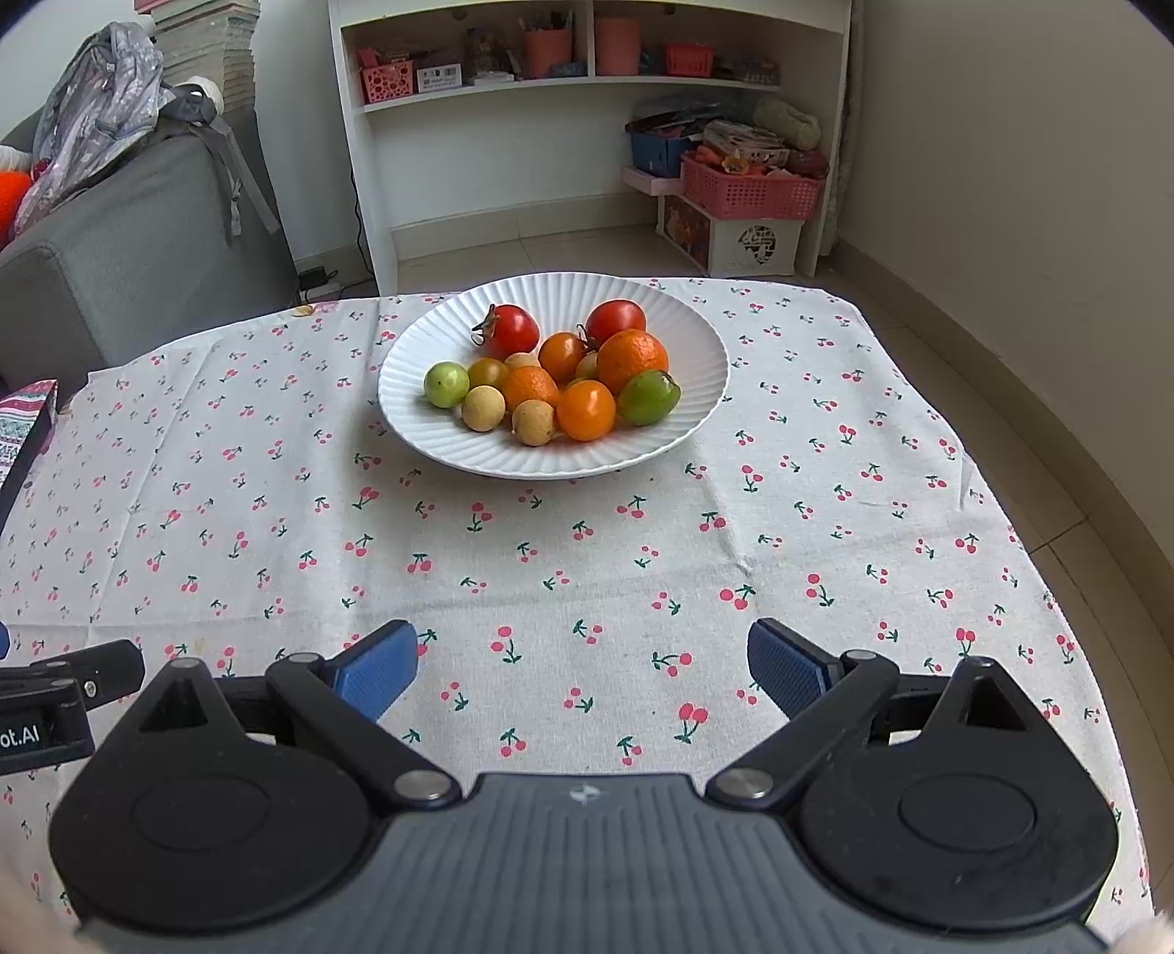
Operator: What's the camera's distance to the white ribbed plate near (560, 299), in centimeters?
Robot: The white ribbed plate near (560, 299) sits about 38.4 centimeters away.
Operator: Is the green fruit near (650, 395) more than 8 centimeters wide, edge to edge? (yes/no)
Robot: no
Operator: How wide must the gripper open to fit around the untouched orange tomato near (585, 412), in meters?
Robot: About 0.032 meters.
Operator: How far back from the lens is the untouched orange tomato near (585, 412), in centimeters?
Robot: 28.4 centimeters from the camera.
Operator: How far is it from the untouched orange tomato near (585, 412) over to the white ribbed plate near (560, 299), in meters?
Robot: approx 0.144 meters
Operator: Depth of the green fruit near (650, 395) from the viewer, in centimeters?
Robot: That's 28.4 centimeters.
